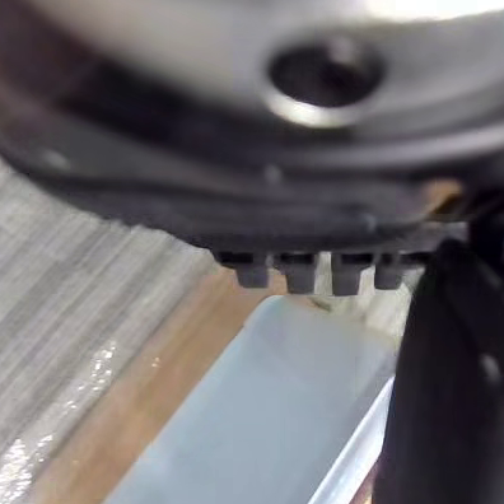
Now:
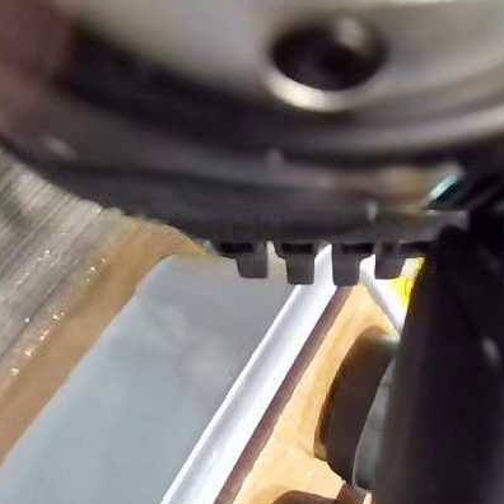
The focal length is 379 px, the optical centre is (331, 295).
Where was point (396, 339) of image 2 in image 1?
hidden
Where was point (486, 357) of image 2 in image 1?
on the gripper
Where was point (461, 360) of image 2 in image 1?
on the gripper
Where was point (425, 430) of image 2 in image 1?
on the gripper
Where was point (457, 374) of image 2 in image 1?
on the gripper
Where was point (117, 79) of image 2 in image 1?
on the gripper
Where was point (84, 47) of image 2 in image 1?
on the gripper
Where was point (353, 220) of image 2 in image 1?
on the gripper
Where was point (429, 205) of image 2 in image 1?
on the gripper
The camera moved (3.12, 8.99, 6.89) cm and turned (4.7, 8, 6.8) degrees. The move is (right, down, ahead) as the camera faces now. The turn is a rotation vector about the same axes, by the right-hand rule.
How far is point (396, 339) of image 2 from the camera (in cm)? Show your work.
Same point in image 1: hidden, so can't triangulate
Estimated depth: about 37.6 cm
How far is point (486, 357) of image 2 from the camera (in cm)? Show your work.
Same point in image 1: it moves with the camera, so can't triangulate
Estimated depth: about 4.6 cm
